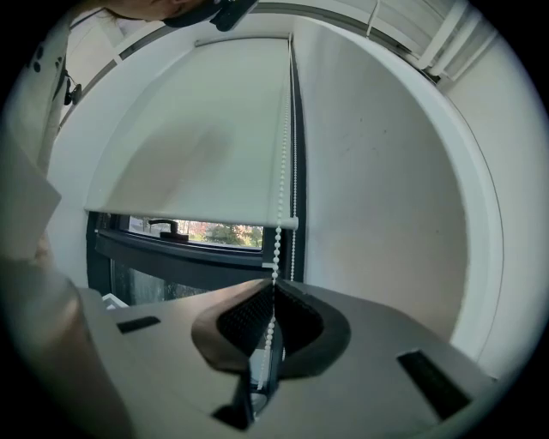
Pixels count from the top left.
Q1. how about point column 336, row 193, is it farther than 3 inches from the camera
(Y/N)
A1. Y

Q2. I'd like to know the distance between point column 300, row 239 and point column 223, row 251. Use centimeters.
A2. 18.1 centimeters

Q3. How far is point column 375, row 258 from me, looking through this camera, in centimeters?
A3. 7.1 centimeters

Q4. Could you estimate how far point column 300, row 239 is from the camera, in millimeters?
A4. 241 millimeters

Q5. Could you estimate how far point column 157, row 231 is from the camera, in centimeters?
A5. 35.6 centimeters

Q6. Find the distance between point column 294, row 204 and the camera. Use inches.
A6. 10.0 inches

